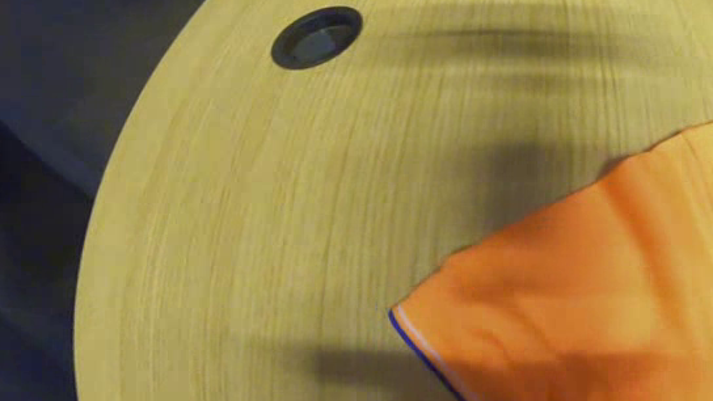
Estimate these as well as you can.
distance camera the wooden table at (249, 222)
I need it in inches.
7.9
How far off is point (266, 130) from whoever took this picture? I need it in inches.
8.7
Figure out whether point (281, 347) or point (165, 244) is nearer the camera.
point (281, 347)
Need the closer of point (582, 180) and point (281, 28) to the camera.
point (582, 180)
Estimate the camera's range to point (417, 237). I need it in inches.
6.6
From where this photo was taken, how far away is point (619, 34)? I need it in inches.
7.0
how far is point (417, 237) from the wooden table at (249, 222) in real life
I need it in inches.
3.3
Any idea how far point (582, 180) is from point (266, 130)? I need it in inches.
6.3
